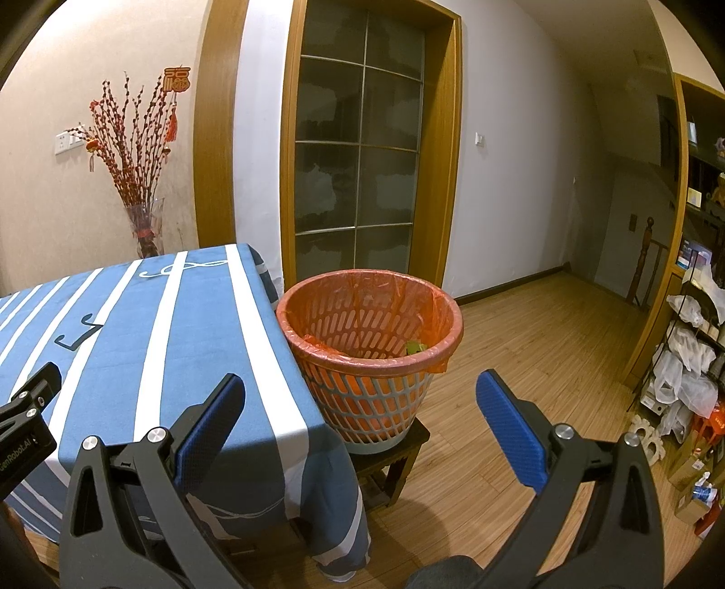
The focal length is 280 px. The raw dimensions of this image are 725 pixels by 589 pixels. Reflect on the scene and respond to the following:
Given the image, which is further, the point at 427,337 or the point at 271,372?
the point at 427,337

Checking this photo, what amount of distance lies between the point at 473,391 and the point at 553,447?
135.8cm

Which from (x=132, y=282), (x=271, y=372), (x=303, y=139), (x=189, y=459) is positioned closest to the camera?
(x=189, y=459)

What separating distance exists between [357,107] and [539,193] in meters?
1.88

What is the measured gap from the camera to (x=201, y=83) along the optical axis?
703mm

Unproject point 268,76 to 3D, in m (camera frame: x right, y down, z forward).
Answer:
(-0.381, -0.888, 0.835)

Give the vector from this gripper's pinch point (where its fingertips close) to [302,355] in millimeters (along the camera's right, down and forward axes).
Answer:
(-72, 38, 199)

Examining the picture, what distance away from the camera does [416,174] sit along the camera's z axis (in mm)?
1734

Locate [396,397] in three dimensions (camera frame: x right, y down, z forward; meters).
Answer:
(0.047, 0.142, 0.367)

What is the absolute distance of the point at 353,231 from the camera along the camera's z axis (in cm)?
169.0

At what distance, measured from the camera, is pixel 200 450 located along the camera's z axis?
0.07 m

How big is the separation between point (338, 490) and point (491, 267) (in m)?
2.19

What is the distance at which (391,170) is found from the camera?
5.369 feet

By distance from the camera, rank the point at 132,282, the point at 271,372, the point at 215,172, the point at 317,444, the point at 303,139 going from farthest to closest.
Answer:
the point at 303,139, the point at 215,172, the point at 132,282, the point at 271,372, the point at 317,444

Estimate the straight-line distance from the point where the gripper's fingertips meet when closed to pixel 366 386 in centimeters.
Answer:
22.5

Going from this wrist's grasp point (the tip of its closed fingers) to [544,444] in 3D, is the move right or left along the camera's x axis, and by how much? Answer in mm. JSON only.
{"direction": "right", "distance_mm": 53}

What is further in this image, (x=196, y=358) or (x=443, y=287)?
(x=443, y=287)

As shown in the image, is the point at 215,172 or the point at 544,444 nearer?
the point at 544,444

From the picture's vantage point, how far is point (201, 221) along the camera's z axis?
37.97 inches

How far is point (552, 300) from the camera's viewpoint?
224.3 centimetres

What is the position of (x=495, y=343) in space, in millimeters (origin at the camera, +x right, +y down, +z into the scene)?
(856, 312, 1628)

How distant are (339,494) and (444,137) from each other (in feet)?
5.71

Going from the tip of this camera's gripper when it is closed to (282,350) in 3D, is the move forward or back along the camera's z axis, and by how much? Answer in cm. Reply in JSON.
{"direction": "forward", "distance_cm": 17.2}

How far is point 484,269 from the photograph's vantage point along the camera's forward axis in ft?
6.78

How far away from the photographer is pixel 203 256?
580mm

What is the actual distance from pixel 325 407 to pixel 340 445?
6.65 inches

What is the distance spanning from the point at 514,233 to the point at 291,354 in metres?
2.36
